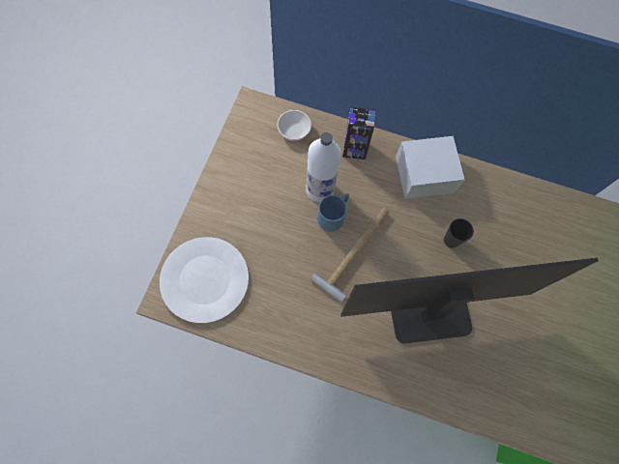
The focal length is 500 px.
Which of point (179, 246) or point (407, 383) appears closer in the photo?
point (407, 383)

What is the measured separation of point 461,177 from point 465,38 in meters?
0.457

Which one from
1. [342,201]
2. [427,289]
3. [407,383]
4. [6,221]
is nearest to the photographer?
[427,289]

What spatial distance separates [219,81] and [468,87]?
1.493 meters

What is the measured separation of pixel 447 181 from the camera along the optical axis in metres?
1.458

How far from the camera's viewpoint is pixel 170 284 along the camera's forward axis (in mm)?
1416

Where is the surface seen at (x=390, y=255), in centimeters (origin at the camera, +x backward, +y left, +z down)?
(-147.7, -23.9, 7.0)

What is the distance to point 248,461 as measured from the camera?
83.11 inches

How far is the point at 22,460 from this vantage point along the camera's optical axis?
2086 millimetres

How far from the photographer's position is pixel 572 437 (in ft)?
4.332

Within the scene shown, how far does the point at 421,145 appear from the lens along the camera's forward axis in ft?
4.908

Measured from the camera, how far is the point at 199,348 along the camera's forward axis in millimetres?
2263

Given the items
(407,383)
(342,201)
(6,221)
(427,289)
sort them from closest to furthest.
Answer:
(427,289) < (407,383) < (342,201) < (6,221)

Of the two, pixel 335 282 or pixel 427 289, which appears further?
pixel 335 282

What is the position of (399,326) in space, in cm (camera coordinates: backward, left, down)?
(-139.7, -25.3, 26.4)

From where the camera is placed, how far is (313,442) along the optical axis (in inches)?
84.43

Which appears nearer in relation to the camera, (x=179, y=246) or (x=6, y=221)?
(x=179, y=246)

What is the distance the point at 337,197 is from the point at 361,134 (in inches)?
7.70

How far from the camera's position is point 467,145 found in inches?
81.15

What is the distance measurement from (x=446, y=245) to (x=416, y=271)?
0.125 metres

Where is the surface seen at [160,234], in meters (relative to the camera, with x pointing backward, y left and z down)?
(-2.443, 0.732, 0.012)

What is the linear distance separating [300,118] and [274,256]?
1.536 ft

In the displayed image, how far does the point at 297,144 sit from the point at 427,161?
413 millimetres
